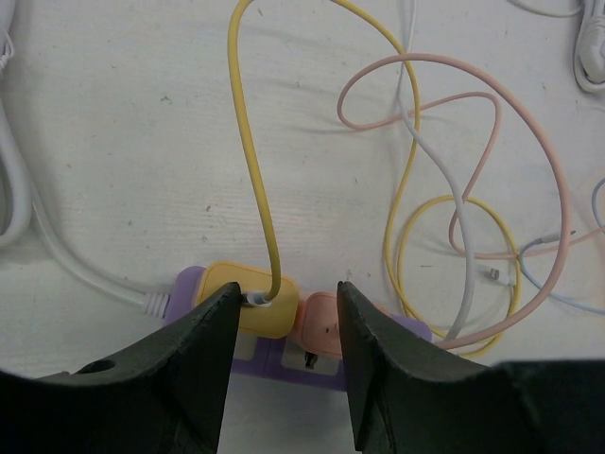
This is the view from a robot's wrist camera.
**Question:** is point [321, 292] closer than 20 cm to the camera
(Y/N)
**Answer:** Y

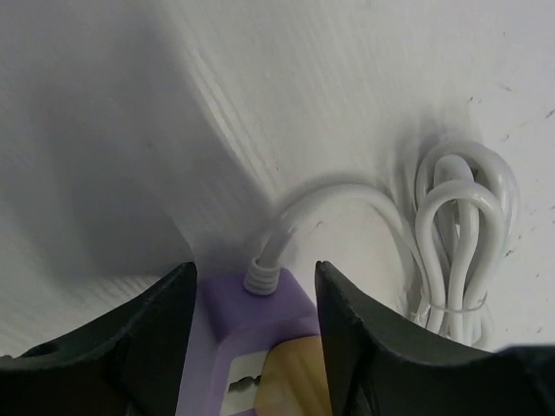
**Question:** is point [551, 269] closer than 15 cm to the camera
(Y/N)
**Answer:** N

